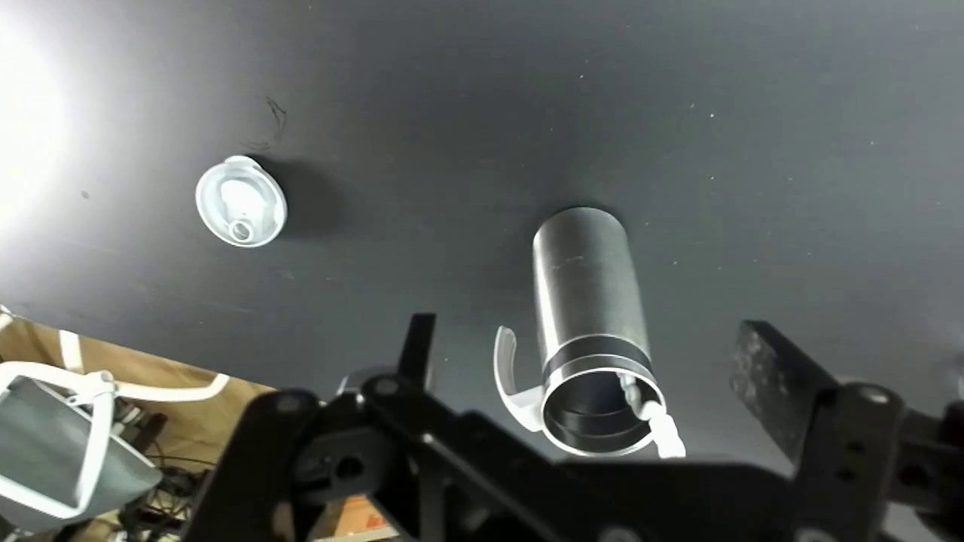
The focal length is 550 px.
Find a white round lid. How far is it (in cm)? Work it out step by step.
Location: (242, 205)
Opposite edges: (208, 170), (274, 237)
Span in pixels = √((274 − 208)² + (237 − 170)²) = 94 px
Actual span ≈ 8.9 cm
Depth = focal length × actual span / span in pixels = 550 × 8.9 / 94 = 52.1 cm
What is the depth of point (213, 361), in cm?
69.7
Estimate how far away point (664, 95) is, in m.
0.487
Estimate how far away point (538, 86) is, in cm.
49.0
